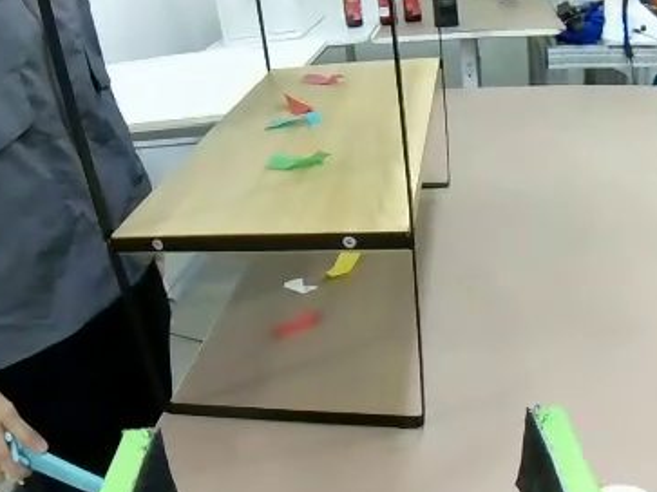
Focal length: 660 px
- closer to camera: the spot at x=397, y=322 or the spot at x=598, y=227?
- The spot at x=397, y=322
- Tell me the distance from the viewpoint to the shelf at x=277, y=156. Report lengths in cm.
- About 50.3 cm
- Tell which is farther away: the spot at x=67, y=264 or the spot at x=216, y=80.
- The spot at x=216, y=80
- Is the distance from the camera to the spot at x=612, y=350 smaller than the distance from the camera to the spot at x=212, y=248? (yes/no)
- No
